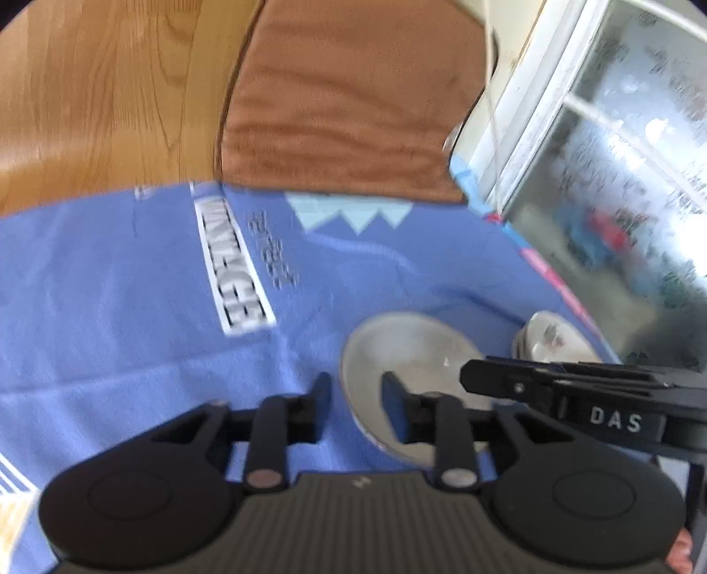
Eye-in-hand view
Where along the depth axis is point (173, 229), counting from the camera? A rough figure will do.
~24 cm
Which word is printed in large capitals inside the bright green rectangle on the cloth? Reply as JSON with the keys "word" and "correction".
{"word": "VINTAGE", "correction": "The rectangle is white, not bright green."}
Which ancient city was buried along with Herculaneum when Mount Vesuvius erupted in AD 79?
Pompeii
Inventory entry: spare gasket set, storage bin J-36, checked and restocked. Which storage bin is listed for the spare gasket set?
The spare gasket set is listed in storage bin J-36.
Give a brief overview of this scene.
A black gripper reaches over a surface covered with blue printed fabric, where a plain white bowl or cup lies tipped towards the camera. Behind it are a brown cushion and a wooden panel, and a white-framed pane of patterned glass stands on the right.
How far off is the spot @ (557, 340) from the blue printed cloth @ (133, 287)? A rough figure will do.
~33 cm
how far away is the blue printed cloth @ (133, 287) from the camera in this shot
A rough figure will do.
~18 cm
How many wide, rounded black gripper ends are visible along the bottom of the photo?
There are two rounded black gripper ends.
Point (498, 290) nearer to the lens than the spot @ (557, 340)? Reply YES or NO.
NO
